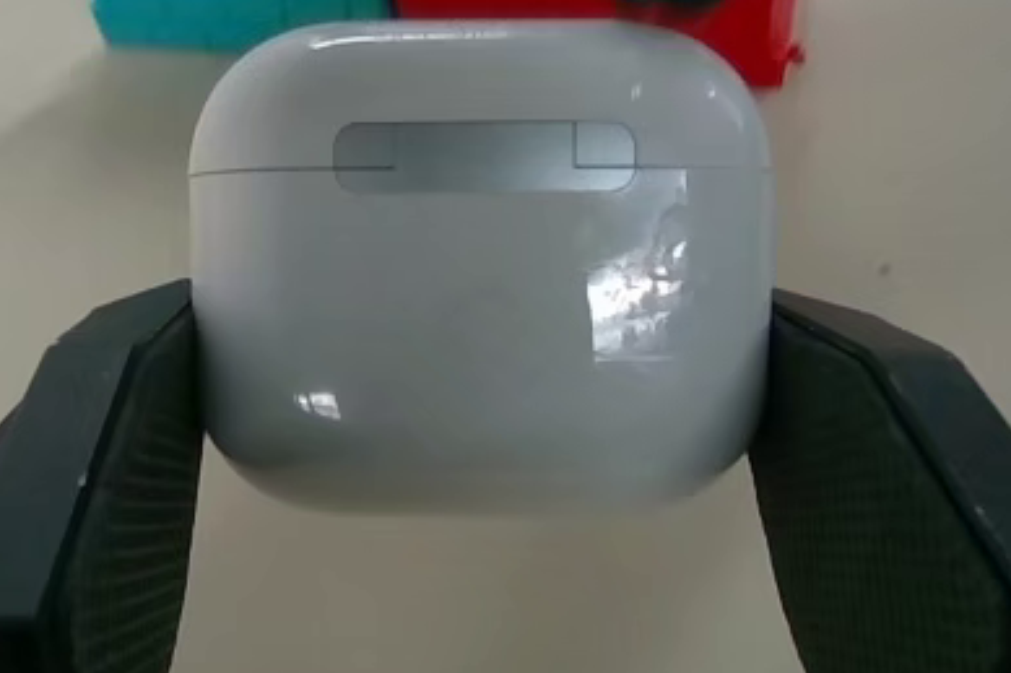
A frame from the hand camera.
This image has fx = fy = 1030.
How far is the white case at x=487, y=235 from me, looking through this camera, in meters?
0.086 meters
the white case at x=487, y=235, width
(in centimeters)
5.1 centimeters
